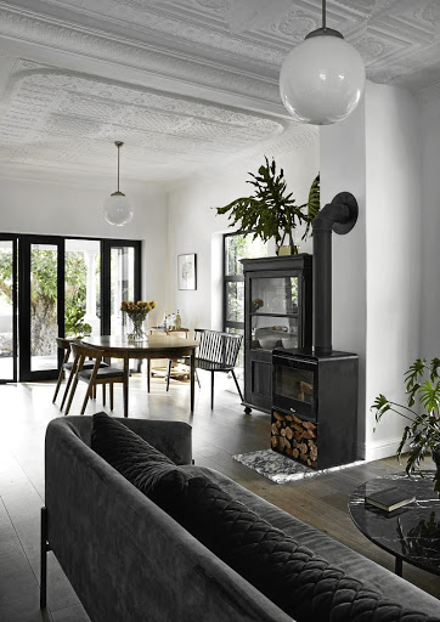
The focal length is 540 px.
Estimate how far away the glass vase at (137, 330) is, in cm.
589.8
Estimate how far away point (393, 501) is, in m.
2.13
